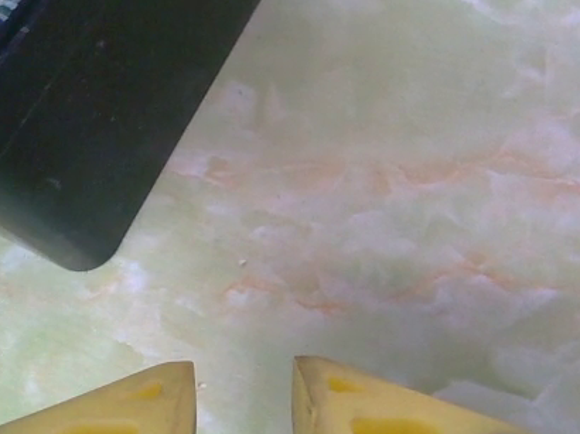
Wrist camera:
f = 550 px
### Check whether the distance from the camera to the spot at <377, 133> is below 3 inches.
no

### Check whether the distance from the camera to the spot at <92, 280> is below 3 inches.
no

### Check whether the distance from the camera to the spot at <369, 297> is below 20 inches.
yes

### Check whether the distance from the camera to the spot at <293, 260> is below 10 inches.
yes

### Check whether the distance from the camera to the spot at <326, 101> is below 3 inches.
no

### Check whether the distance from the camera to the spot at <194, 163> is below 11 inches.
yes

